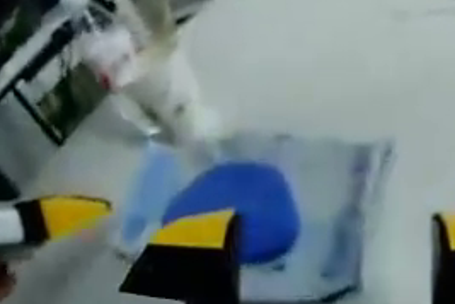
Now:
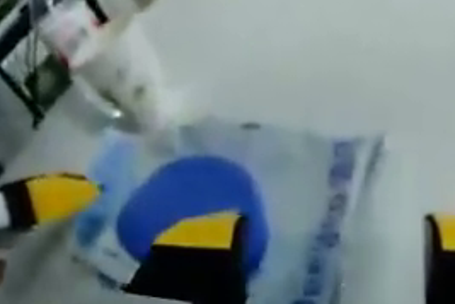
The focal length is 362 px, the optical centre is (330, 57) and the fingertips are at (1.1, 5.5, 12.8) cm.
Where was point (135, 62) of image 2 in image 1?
[175, 84]
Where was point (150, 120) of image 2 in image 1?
[187, 134]
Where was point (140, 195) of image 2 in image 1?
[184, 196]
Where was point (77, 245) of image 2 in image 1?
[122, 242]
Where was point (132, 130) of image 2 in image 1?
[171, 143]
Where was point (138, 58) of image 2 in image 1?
[178, 81]
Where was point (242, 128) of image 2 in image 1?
[275, 139]
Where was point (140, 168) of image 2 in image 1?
[182, 174]
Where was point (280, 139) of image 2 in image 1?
[307, 146]
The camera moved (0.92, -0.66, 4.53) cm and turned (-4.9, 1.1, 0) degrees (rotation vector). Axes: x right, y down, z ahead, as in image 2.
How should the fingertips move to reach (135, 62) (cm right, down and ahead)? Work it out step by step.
Same point in image 1: (175, 84)
Lens distortion: too large to triangulate
Estimated depth ≈ 24.3 cm
Right of the camera ≈ -14.6 cm
Down from the camera ≈ 0.3 cm
From the fingertips = (right, down, depth) - fingertips = (-14.6, 0.3, 24.3) - (1.1, 5.5, 12.8) = (-15.7, -5.2, 11.5) cm
Would the fingertips close on that exact spot? no
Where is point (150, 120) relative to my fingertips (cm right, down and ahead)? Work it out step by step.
Same point in image 1: (187, 134)
Lens distortion: too large to triangulate
Estimated depth ≈ 26.6 cm
Right of the camera ≈ -14.7 cm
Down from the camera ≈ 5.1 cm
From the fingertips = (right, down, depth) - fingertips = (-14.7, 5.1, 26.6) - (1.1, 5.5, 12.8) = (-15.8, -0.4, 13.8) cm
Would the fingertips close on that exact spot? no
